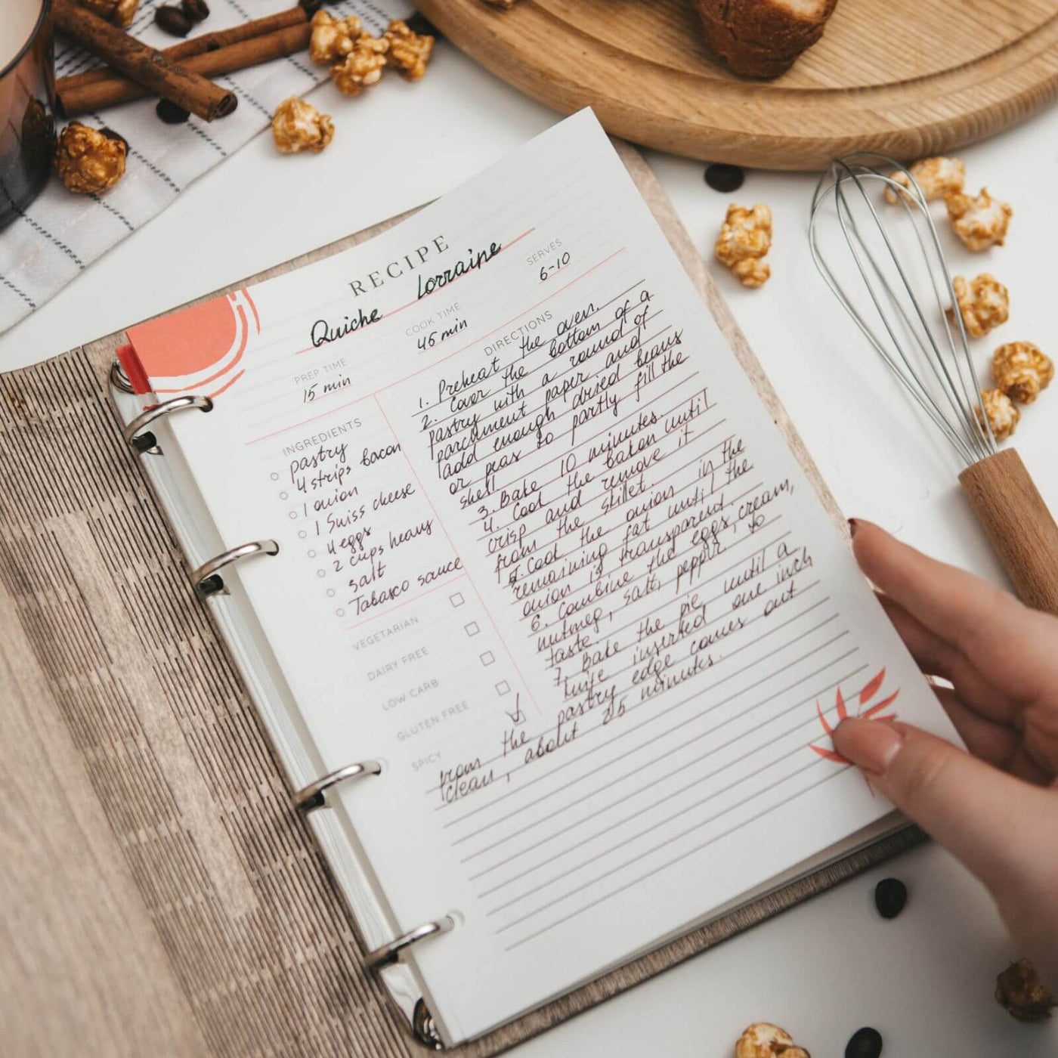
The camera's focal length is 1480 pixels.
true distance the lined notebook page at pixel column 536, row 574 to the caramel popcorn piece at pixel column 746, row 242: 13cm
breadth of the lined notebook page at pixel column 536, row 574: 16cm
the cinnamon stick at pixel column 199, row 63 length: 8cm
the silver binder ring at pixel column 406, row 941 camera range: 37cm
